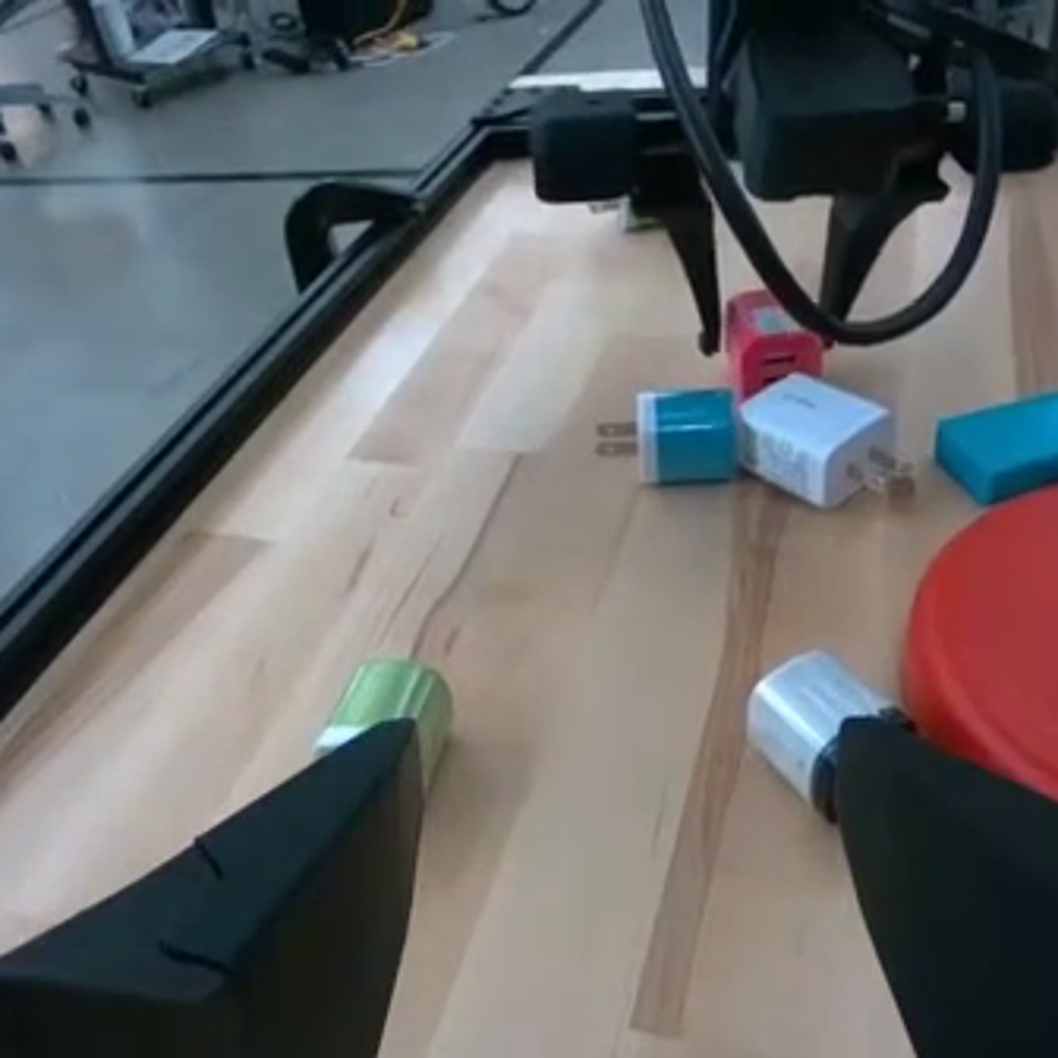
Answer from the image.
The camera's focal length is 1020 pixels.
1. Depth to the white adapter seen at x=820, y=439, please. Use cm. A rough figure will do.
I'd estimate 35 cm.
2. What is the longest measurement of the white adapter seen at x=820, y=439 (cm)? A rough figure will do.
close to 6 cm
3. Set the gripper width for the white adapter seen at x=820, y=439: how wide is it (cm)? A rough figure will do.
I'd say 4 cm.
